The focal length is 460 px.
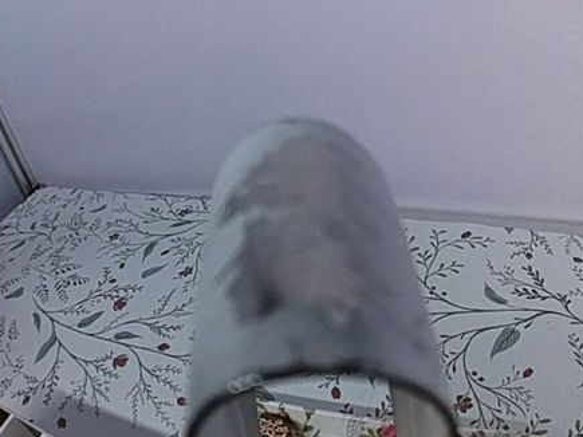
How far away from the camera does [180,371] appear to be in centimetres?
33.7

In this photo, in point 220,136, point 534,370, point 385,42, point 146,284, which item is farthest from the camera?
point 220,136

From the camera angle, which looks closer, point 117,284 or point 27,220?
point 117,284

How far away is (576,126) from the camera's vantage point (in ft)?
1.097

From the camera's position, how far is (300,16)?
1.268 ft

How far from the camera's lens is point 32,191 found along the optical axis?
2.450ft

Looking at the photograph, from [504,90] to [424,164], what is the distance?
10.9 centimetres

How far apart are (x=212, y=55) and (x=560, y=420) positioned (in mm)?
443

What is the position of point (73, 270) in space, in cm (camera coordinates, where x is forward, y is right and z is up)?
(48.6, -25.3, -5.8)

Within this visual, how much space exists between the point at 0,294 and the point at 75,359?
0.658 ft

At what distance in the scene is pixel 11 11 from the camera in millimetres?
528

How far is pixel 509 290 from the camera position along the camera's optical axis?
325 millimetres

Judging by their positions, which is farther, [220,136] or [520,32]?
[220,136]

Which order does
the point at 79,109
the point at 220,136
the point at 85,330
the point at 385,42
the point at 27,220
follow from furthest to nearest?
the point at 27,220, the point at 79,109, the point at 220,136, the point at 85,330, the point at 385,42

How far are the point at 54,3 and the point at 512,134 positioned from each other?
554 millimetres

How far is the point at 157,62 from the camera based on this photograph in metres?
0.483

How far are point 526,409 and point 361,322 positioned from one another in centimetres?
25.1

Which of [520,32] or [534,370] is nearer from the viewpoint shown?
[534,370]

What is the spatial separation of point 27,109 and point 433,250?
2.097ft

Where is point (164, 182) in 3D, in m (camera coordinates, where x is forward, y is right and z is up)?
(0.595, -0.170, 0.047)

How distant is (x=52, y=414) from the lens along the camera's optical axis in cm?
32.4

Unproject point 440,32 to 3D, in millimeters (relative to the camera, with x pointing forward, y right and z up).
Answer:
(344, 121, 155)

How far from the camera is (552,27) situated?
29.8 cm
